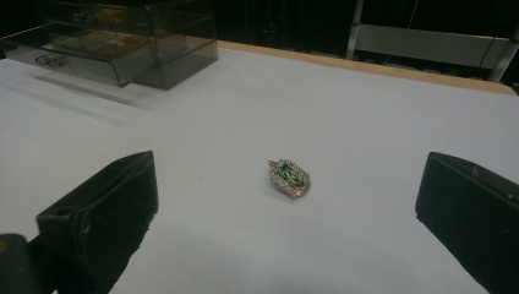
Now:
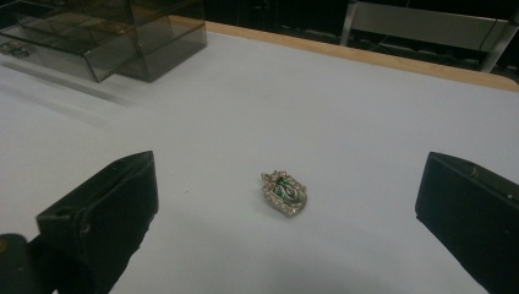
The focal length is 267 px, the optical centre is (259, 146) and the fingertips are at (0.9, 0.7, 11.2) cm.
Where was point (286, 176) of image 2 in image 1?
[290, 164]
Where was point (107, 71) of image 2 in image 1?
[128, 79]
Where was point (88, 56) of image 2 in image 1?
[114, 63]
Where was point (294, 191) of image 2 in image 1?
[298, 177]
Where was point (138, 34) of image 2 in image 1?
[158, 46]
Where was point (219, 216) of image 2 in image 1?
[229, 198]
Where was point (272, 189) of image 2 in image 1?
[278, 173]
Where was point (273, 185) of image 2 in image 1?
[279, 170]
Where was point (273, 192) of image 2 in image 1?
[279, 177]
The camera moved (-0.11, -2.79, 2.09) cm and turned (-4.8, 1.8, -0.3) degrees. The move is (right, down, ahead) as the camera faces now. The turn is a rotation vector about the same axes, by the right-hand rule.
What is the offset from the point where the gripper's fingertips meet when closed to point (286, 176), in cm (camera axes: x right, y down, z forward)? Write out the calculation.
Same point in image 1: (290, 164)
Lens distortion: small
Corrected for the turn = (290, 164) rotated by (4.8, -1.8, 0.3) degrees = (281, 142)
Shift in y = 142 − 176 = -34 px
Pixels from centre = 142 − 146 = -4 px
Depth = (focal length × move down − pixels from centre × move ahead) / shift = (267 × (-2.79) − (-4) × 2.09) / (-34) = (-744.93 − (-8.36)) / (-34) = -736.57 / (-34) = 21.7 cm
Right of the camera = (x − centre x) × depth / focal length = (286 − 259) × 21.7 / 267 = 2.2 cm
Down from the camera = (y − centre y) × depth / focal length = (176 − 146) × 21.7 / 267 = 2.4 cm
Offset = (right, down, depth) − fingertips = (2.2, 2.4, 21.7) − (0.9, 0.7, 11.2) = (1.3, 1.7, 10.5) cm
Between the fingers? no
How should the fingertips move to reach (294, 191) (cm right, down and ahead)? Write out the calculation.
Same point in image 1: (298, 177)
Lens distortion: small
Corrected for the turn = (298, 177) rotated by (4.8, -1.8, 0.3) degrees = (289, 155)
Shift in y = 155 − 191 = -36 px
Pixels from centre = 155 − 146 = 9 px
Depth = (focal length × move down − pixels from centre × move ahead) / shift = (267 × (-2.79) − 9 × 2.09) / (-36) = (-744.93 − 18.81) / (-36) = -763.74 / (-36) = 21.2 cm
Right of the camera = (x − centre x) × depth / focal length = (294 − 259) × 21.2 / 267 = 2.8 cm
Down from the camera = (y − centre y) × depth / focal length = (191 − 146) × 21.2 / 267 = 3.6 cm
Offset = (right, down, depth) − fingertips = (2.8, 3.6, 21.2) − (0.9, 0.7, 11.2) = (1.9, 2.9, 10.0) cm
Between the fingers? no
